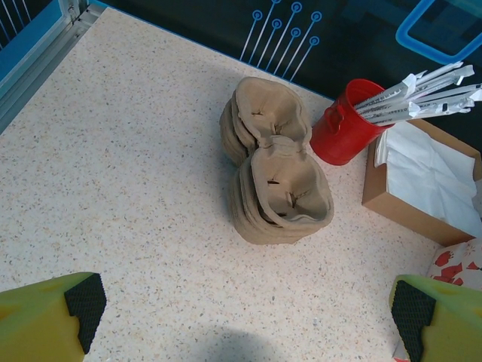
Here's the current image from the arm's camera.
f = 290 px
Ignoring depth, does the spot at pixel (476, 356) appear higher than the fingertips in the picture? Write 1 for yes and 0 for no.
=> 0
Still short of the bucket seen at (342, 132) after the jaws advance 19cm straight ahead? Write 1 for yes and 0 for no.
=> 1
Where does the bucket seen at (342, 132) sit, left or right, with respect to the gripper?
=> right
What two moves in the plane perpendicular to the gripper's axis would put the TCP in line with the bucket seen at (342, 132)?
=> right 14.8cm, down 6.6cm
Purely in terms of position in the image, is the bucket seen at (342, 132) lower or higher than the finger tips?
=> higher
